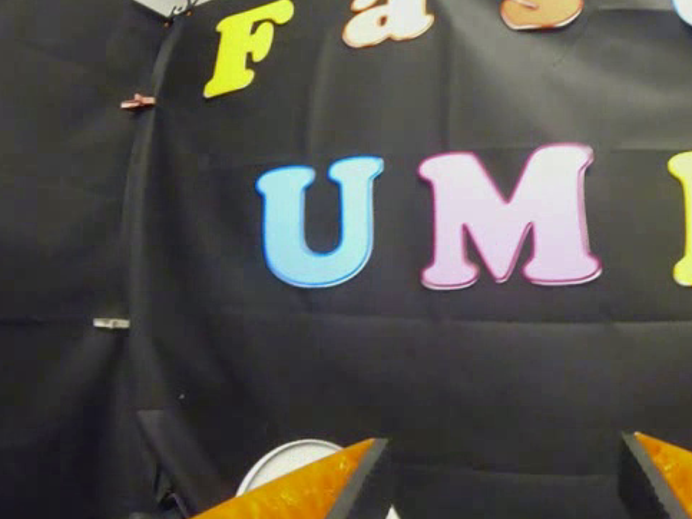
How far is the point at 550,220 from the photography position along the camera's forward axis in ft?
2.72

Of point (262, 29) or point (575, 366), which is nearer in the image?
point (575, 366)

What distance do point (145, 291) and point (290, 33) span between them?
882mm

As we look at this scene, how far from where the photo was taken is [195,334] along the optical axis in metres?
1.16

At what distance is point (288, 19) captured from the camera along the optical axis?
120.1cm

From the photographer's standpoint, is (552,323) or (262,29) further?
(262,29)

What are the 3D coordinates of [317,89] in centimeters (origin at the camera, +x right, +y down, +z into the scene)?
(-9.6, -47.1, 110.1)

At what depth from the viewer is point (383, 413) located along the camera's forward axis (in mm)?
951

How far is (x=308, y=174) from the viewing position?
1.06 m

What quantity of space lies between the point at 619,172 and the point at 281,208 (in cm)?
73.7

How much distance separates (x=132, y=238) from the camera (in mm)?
1240

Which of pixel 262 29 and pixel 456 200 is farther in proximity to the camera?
pixel 262 29

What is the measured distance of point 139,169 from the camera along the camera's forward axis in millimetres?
1283

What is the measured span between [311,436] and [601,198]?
34.20 inches

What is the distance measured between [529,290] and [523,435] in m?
0.34

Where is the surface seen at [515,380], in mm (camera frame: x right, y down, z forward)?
(313, 272, 835)

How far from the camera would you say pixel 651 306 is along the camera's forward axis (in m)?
0.73

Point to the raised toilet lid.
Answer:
(284,460)
